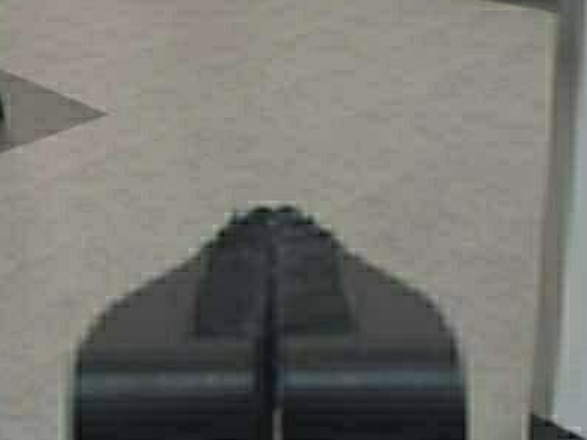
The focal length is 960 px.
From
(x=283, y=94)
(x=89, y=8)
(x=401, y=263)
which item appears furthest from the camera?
(x=89, y=8)

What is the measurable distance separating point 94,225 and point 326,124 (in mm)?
773

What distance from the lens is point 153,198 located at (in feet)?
7.866

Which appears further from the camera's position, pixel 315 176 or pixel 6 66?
pixel 6 66

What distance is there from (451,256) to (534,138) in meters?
0.673

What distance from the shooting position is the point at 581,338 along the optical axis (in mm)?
1217

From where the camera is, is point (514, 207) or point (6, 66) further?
point (6, 66)

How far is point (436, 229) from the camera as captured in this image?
6.955ft

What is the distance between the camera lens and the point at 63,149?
2755 millimetres

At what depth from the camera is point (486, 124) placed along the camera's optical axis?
2.648 metres

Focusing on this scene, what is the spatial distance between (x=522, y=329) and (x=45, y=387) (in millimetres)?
869

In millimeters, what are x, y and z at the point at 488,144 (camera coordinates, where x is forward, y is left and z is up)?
(2520, -516, 199)

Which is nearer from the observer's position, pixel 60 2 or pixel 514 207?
pixel 514 207

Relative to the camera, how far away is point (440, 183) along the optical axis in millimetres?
2327

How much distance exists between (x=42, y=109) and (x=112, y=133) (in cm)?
38.0

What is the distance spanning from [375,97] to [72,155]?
0.917 meters

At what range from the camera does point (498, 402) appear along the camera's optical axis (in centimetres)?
158.3

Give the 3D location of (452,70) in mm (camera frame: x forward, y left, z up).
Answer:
(3096, -519, 489)

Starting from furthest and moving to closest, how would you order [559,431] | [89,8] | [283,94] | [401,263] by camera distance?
[89,8] > [283,94] > [401,263] > [559,431]

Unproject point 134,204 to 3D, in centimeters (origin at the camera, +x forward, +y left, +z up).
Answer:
(238.3, 39.5, 3.9)

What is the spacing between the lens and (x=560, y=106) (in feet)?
3.602

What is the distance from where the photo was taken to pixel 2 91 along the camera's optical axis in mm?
3278

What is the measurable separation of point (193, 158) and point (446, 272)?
0.912 meters
